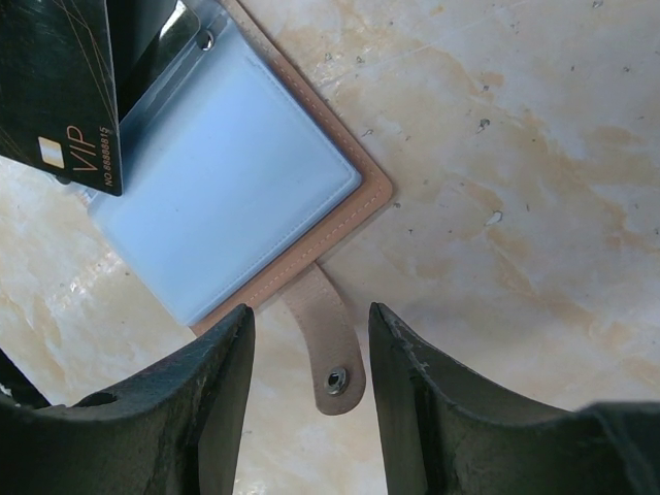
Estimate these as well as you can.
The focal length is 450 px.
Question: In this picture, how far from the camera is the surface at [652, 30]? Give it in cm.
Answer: It's 11.9 centimetres away.

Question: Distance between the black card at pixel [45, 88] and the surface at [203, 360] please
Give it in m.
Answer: ~0.111 metres

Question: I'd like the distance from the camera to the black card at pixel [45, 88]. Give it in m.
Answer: The camera is 0.142 metres from the black card at pixel [45, 88].

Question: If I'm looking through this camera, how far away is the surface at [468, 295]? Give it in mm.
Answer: The surface at [468, 295] sits about 158 millimetres away.

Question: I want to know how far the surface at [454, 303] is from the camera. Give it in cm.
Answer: The surface at [454, 303] sits about 16.0 centimetres away.

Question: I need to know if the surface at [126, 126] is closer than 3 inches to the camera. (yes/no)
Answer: No

